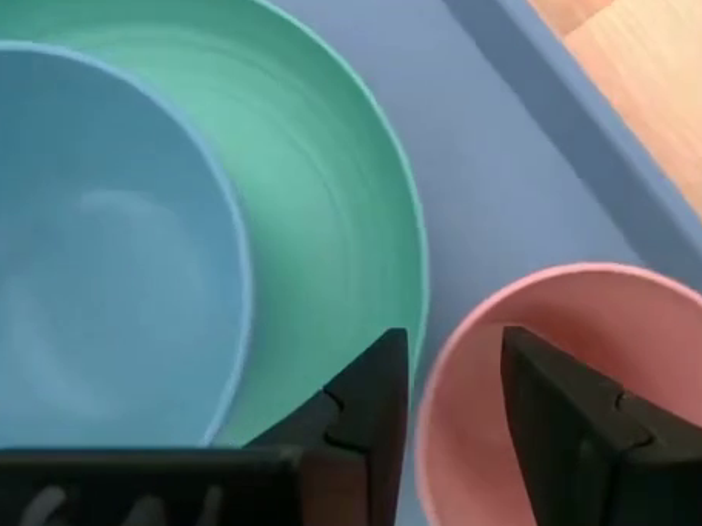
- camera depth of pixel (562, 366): 8 cm
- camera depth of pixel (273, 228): 21 cm
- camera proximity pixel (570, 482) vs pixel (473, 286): pixel (570, 482)
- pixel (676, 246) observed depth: 18 cm
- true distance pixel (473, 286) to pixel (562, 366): 14 cm
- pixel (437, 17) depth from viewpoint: 22 cm
